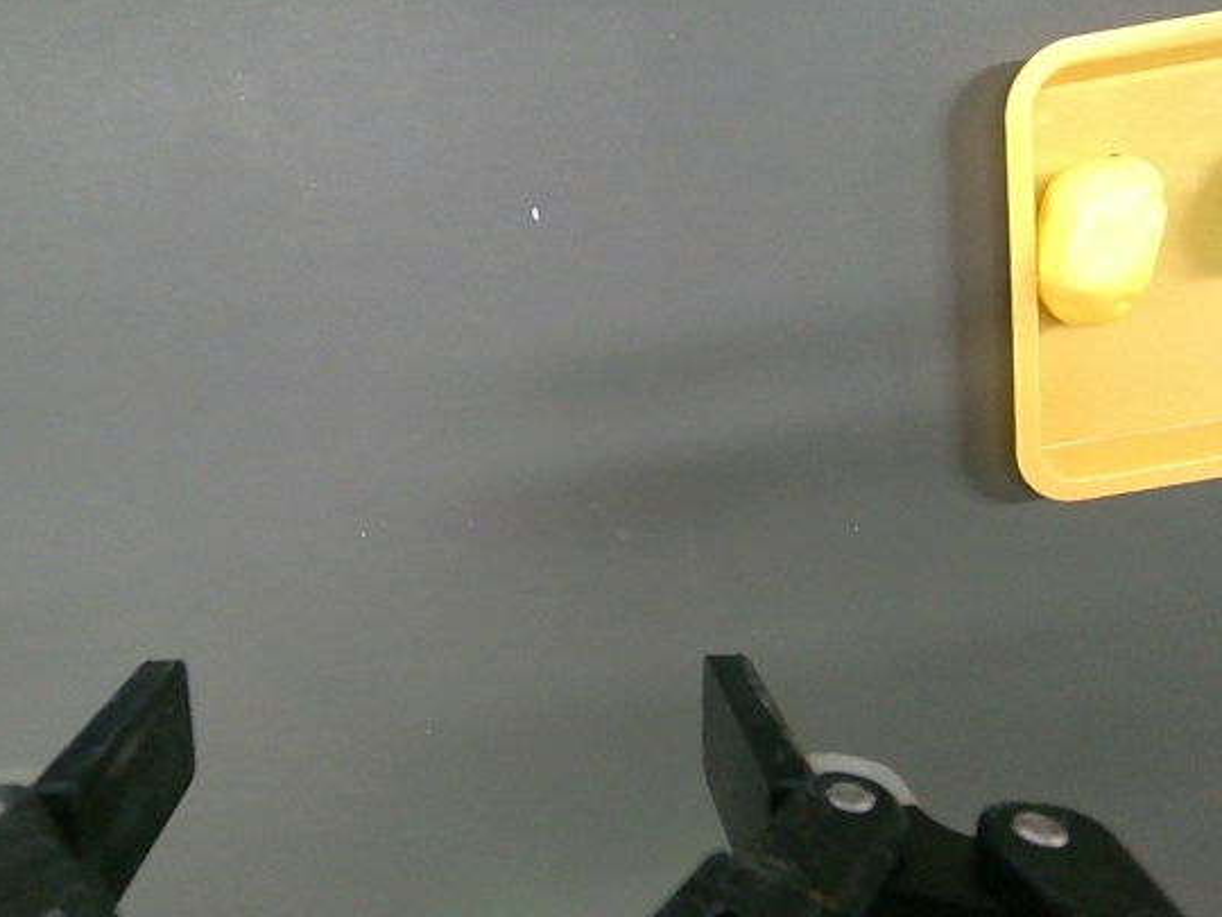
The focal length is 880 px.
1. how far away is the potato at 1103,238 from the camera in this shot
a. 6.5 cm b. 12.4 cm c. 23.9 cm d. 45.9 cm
d
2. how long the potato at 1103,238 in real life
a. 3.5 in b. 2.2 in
a
